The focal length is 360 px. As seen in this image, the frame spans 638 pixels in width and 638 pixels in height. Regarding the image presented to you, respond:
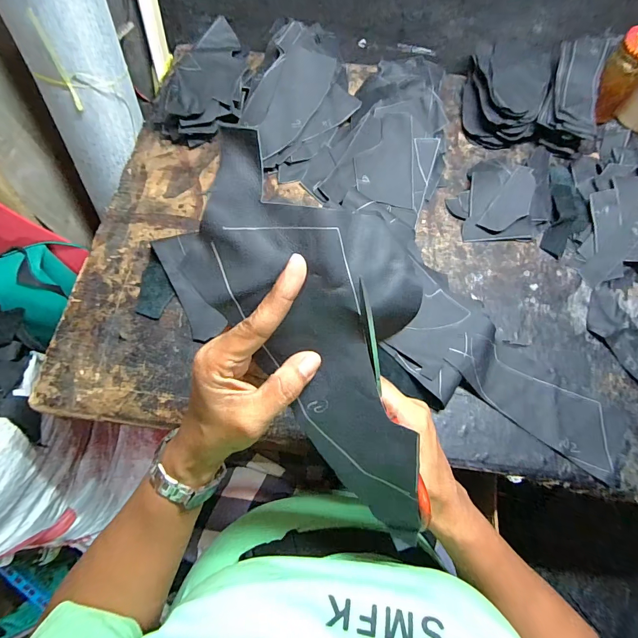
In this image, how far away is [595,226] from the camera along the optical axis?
47.4 cm

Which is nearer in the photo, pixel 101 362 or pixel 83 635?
pixel 83 635

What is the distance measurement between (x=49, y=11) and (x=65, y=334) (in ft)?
1.18

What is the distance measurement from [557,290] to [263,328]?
434mm

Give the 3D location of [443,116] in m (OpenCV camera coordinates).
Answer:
(0.184, -0.299, 0.525)

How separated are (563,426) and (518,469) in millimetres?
73

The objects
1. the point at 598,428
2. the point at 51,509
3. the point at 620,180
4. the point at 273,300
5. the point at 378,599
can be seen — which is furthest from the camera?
the point at 51,509

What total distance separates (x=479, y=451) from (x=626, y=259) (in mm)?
317

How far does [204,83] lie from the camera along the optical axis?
0.51 meters

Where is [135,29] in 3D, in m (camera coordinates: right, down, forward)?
(-0.282, -0.444, 0.545)

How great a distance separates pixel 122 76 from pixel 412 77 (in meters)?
0.41

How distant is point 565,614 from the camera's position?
284 mm

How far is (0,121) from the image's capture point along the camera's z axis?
52.1 cm

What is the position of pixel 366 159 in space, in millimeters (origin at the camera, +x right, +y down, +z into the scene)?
(67, -225, 499)

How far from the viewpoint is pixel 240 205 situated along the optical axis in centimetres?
19.9

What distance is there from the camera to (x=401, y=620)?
21.2 centimetres

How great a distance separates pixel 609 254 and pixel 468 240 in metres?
0.18

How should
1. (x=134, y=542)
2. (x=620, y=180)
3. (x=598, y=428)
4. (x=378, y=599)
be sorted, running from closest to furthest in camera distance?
1. (x=378, y=599)
2. (x=134, y=542)
3. (x=598, y=428)
4. (x=620, y=180)

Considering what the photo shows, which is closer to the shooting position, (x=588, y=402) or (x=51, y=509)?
(x=588, y=402)

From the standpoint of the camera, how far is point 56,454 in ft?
1.81

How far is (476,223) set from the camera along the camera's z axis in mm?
484

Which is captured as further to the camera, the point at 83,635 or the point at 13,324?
the point at 13,324

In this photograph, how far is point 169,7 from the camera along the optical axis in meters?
0.61
